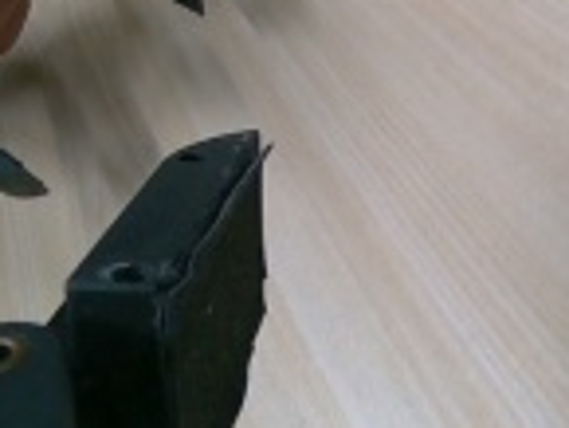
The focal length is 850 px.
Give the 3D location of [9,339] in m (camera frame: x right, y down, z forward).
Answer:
(-0.021, 0.010, 0.072)

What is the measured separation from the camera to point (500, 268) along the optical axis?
7.70 inches

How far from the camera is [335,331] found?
217 mm

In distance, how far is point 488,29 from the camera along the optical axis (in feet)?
0.774

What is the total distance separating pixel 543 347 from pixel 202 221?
120 millimetres

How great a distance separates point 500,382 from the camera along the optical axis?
182 mm

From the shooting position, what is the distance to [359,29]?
0.271m

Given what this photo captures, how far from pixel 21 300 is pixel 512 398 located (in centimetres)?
18.7

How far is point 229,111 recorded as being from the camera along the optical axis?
0.954 ft

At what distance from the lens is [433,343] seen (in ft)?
0.648

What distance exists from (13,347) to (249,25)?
0.252m

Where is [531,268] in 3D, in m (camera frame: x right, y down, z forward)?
(0.057, 0.013, 0.191)

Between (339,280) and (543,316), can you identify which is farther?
(339,280)

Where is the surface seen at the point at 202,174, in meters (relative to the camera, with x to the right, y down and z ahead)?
(-0.008, -0.004, 0.092)

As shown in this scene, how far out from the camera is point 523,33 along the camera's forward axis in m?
0.226

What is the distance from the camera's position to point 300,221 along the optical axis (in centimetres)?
24.4

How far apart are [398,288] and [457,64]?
0.227 feet

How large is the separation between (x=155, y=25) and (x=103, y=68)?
2.8cm

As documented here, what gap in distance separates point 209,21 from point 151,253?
0.262m
